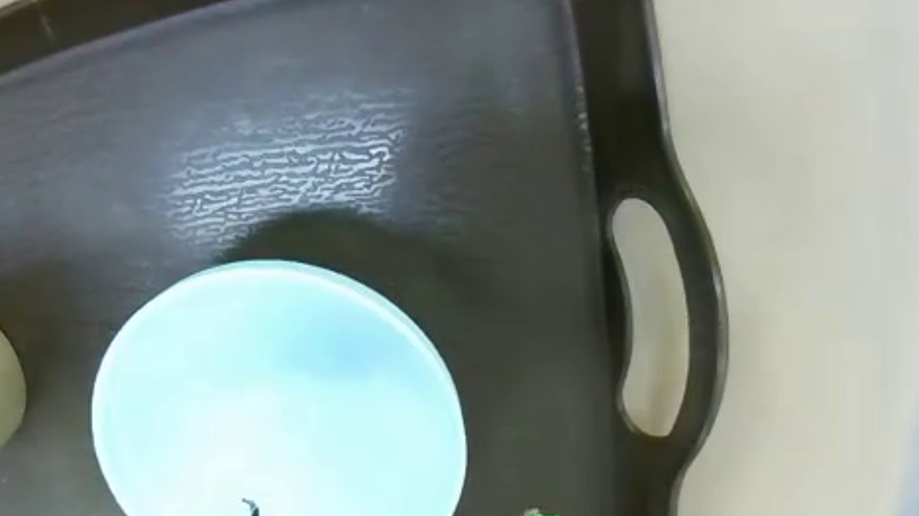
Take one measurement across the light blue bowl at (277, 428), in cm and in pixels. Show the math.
Real size ~ 11.2 cm
Edges: (97, 374), (462, 481)
Size in pixels = sqrt((462 - 97)**2 + (481 - 374)**2) = 380 px
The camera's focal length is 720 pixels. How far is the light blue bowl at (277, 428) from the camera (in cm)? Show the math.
Depth = focal length * real size / size in pixels = 720 * 11.2 / 380 = 21.2 cm
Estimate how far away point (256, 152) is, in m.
0.227
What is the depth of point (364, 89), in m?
0.216
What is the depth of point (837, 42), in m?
0.193
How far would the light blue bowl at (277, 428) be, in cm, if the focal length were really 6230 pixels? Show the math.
Depth = focal length * real size / size in pixels = 6230 * 11.2 / 380 = 183.6 cm
